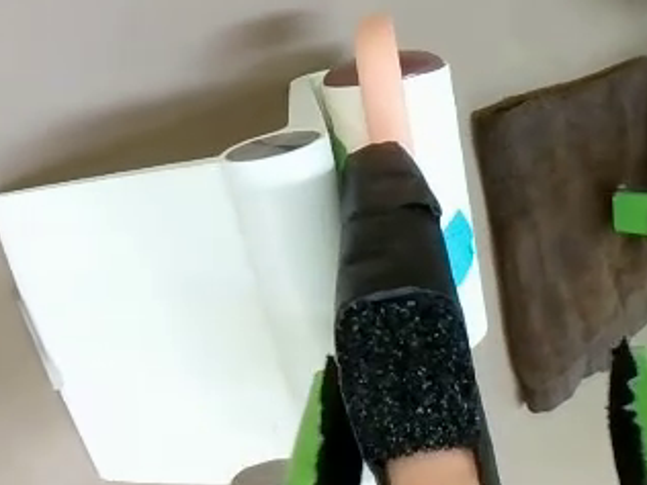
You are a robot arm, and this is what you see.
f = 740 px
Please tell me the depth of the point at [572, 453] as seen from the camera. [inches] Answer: ~16.4 in
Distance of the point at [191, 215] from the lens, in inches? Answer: ~7.5 in
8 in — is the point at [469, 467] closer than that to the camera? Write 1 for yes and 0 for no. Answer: 1
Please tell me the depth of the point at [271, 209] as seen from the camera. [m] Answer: ~0.165 m
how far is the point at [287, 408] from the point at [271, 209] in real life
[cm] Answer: ~6.6 cm
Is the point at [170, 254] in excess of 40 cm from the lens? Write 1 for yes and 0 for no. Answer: 0
